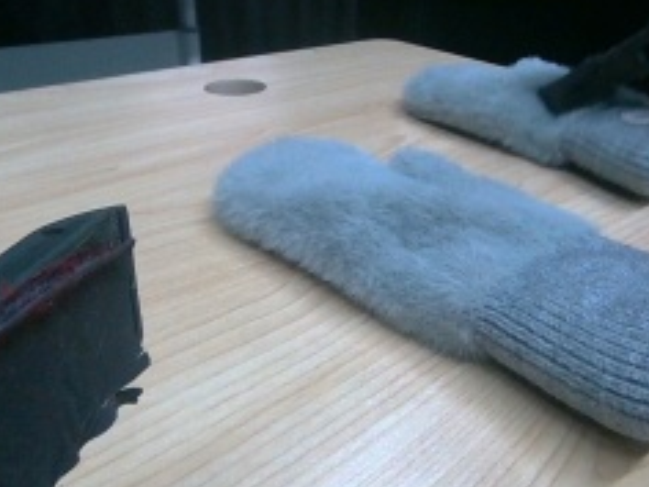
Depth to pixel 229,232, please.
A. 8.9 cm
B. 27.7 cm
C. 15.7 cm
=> B. 27.7 cm
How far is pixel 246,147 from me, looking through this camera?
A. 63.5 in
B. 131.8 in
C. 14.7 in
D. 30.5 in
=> C. 14.7 in
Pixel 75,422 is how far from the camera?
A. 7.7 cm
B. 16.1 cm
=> A. 7.7 cm
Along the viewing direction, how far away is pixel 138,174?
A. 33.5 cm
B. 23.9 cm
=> A. 33.5 cm
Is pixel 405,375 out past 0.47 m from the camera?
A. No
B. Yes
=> A. No
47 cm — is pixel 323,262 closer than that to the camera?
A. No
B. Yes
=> B. Yes
